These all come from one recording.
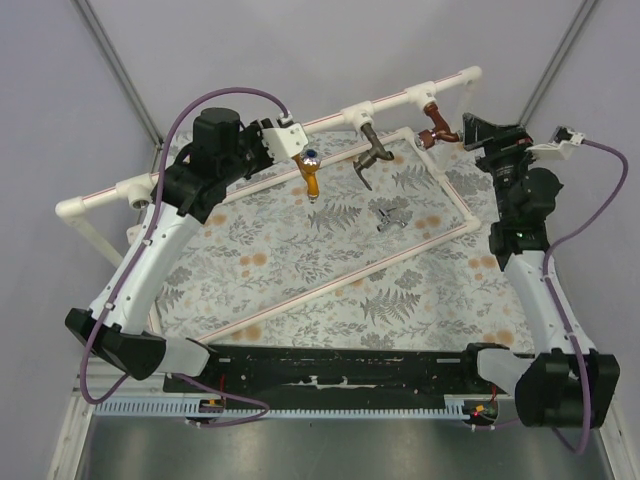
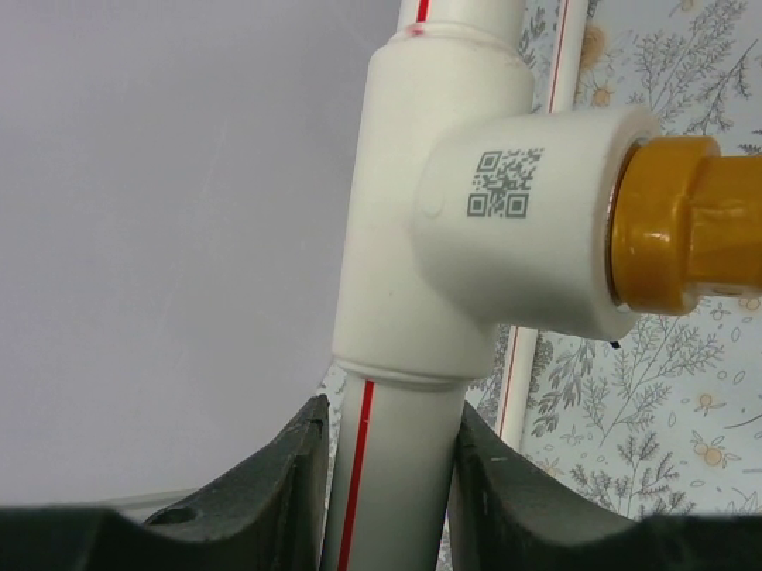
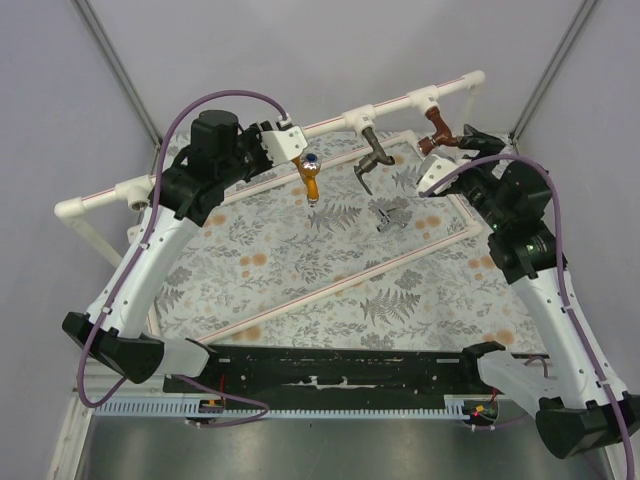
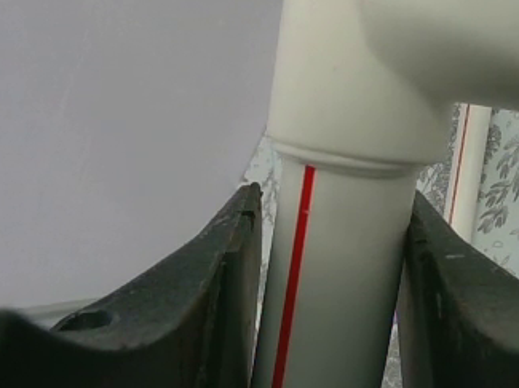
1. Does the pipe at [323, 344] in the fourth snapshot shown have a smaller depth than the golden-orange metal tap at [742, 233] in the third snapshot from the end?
Nope.
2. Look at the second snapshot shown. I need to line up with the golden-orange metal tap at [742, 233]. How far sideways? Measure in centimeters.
4.9 to the right
